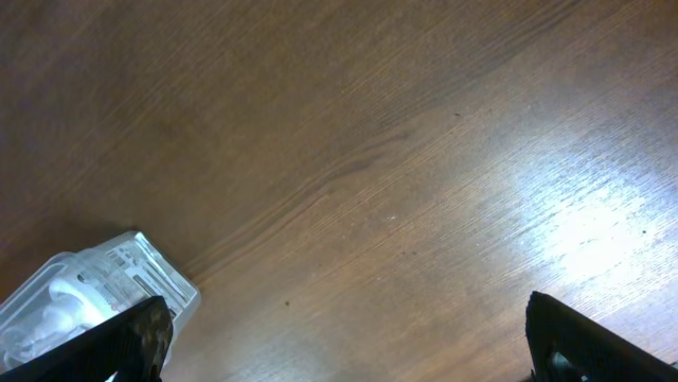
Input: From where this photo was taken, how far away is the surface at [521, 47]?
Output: 311 millimeters
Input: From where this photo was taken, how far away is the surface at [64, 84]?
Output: 348 millimeters
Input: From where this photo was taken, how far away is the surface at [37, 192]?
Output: 379 millimeters
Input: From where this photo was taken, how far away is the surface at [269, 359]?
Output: 410 millimeters
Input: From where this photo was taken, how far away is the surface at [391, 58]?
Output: 321 millimeters
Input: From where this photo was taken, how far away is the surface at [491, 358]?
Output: 388 millimeters
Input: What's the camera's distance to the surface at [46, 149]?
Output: 366 millimeters
